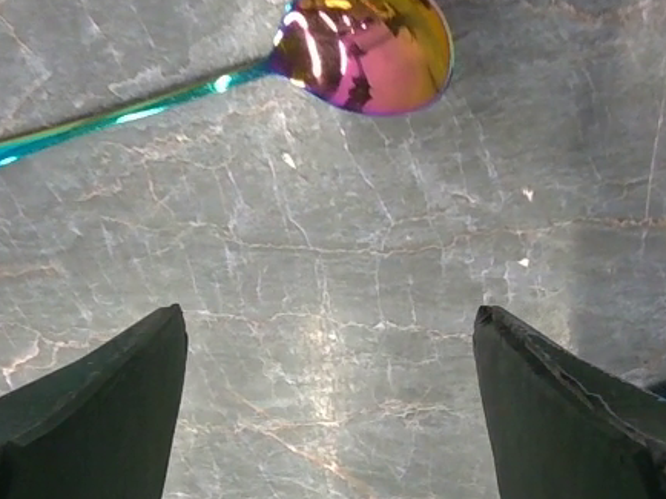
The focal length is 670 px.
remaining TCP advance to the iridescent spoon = 2 in
